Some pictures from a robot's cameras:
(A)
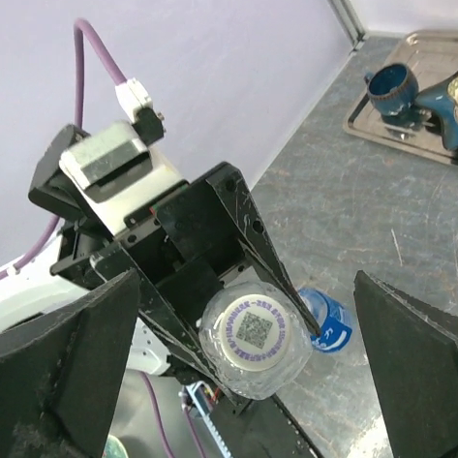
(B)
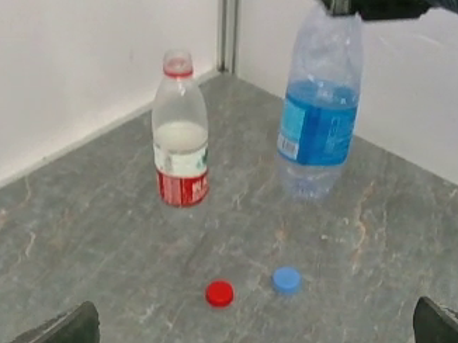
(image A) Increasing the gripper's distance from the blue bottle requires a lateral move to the left.
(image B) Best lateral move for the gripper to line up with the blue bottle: right.
